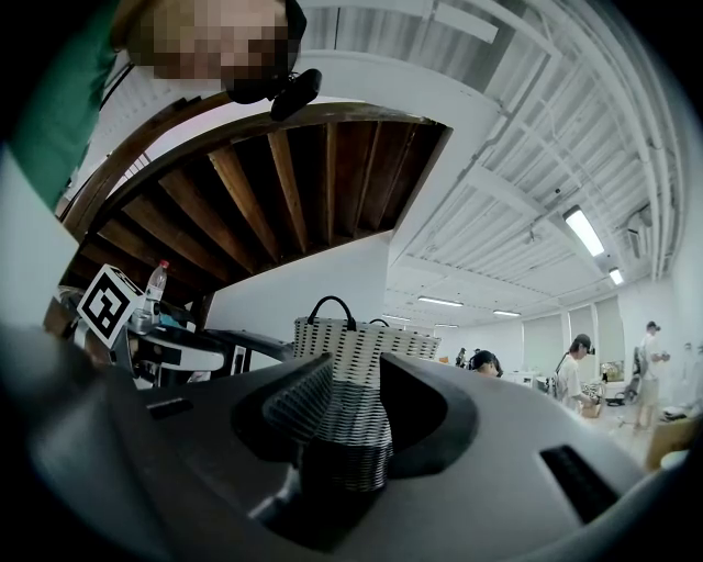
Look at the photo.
The segment joining the basket located at <352, 341> and the spot at <240, 138> has a length of 2.9 feet.
From the lens, the basket located at <352, 341> is about 1.1 feet away.
From the spot at <374, 205> to the spot at <462, 273> it is 7.4 feet.
Between the spot at <462, 273> and the spot at <298, 272>, the one lying at greater depth is the spot at <462, 273>.
Relative to the spot at <240, 138>, the spot at <374, 205> is further back by 3.4 feet.
The spot at <238, 285> has a depth from the camera of 4.8 feet.
